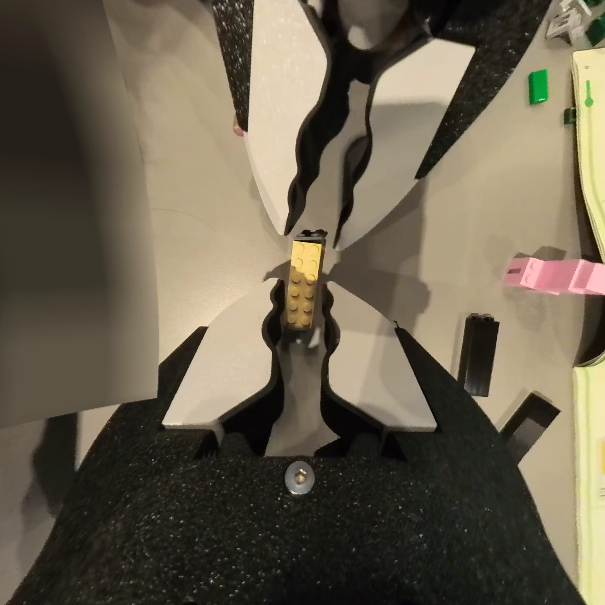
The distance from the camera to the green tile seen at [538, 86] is 143 millimeters.
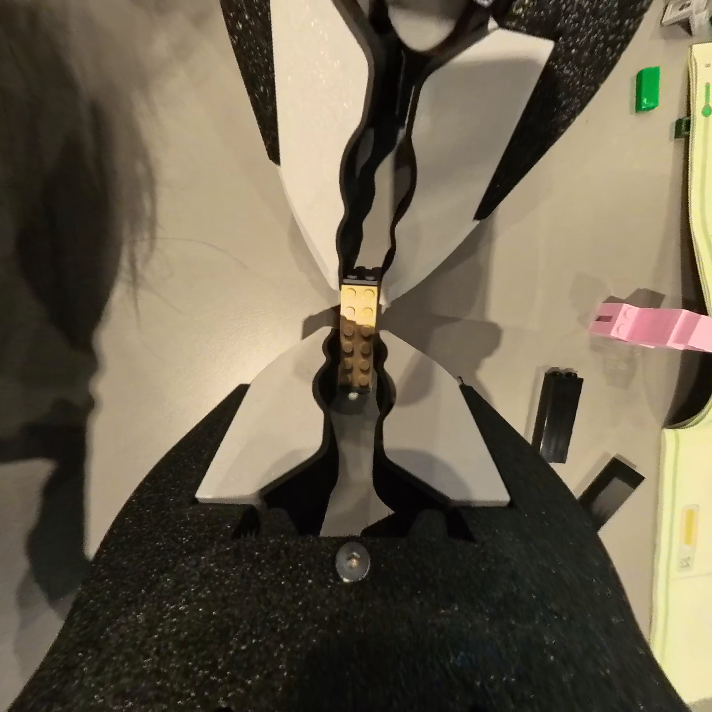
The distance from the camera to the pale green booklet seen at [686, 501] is 177 millimeters.
